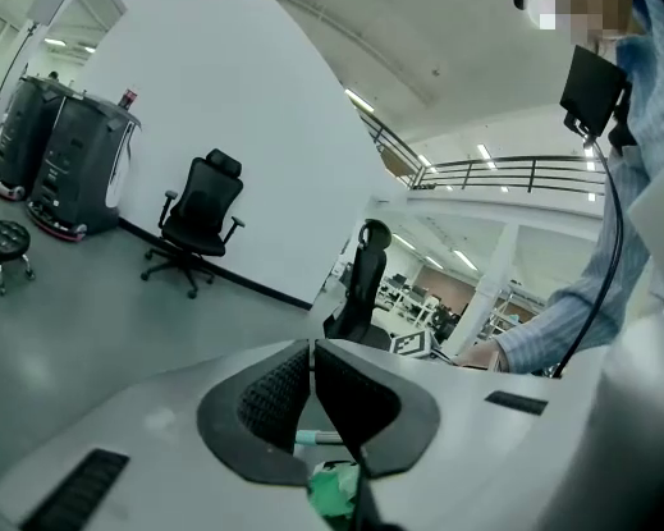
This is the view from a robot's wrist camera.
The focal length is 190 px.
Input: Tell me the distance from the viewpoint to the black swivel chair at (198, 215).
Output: 146 cm
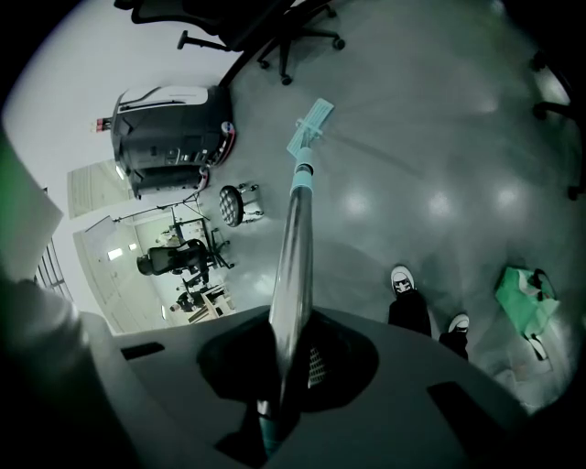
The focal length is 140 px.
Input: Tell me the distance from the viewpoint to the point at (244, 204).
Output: 127 cm
